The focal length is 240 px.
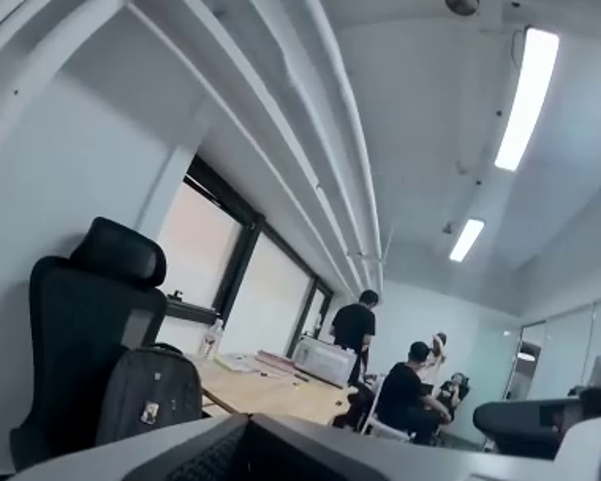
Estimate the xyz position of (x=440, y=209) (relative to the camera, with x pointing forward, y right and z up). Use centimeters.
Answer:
(346.0, 203.5, 50.7)

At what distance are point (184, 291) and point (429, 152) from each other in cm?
281.1

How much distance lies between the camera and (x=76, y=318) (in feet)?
1.59

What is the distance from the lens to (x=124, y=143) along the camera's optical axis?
0.71m

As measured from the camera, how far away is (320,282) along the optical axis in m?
3.63

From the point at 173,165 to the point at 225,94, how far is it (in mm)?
500

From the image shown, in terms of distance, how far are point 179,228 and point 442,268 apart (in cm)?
495.8

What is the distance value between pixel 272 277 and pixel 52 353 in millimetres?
2073

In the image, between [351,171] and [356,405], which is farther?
[356,405]

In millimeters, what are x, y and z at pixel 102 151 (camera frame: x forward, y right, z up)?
(642, -640, 345)

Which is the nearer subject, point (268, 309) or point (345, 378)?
point (345, 378)

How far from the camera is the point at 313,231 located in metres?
2.34

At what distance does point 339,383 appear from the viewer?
149.3 cm

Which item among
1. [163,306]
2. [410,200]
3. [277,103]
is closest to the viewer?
[163,306]

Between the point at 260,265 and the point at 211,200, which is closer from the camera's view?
the point at 211,200

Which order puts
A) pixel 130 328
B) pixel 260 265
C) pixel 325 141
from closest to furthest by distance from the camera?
pixel 130 328, pixel 325 141, pixel 260 265

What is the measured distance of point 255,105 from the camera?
1.22 metres

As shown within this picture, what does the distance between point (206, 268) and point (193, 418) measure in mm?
1118

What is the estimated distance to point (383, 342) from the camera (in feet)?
14.49

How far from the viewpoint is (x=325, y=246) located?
265.1 cm

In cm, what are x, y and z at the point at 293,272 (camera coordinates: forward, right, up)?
(285.5, -8.0, -38.3)

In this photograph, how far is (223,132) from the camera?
3.899ft

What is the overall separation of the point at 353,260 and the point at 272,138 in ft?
6.48
